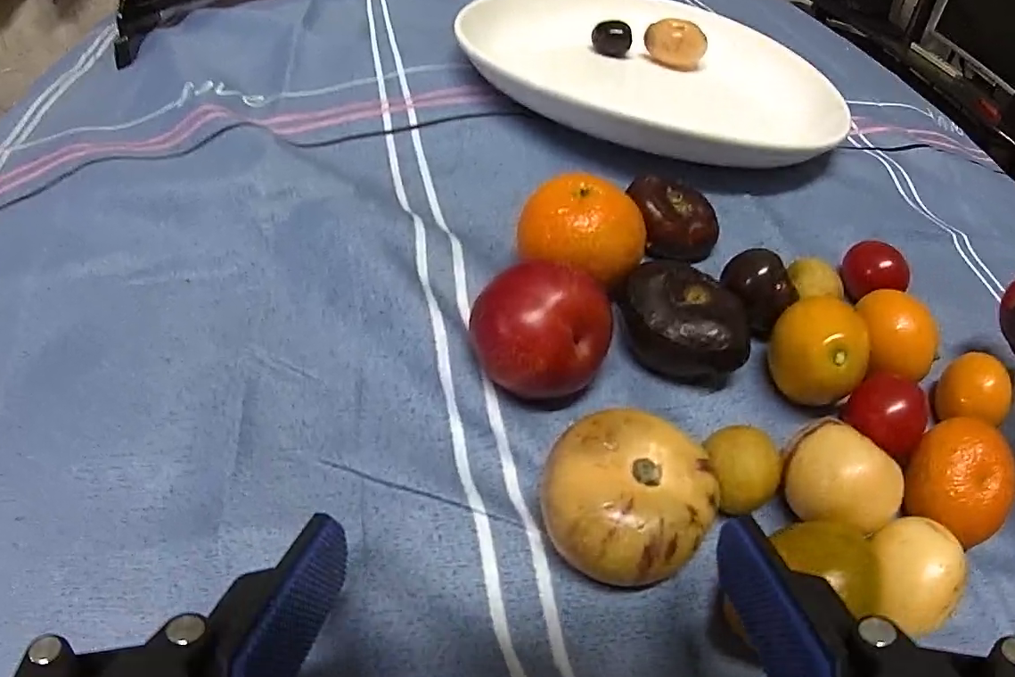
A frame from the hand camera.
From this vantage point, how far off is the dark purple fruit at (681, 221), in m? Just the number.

0.208

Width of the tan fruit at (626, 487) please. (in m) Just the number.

0.043

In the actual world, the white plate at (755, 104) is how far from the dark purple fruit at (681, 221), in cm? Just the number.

18.5

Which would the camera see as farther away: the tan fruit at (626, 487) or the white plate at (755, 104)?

white plate

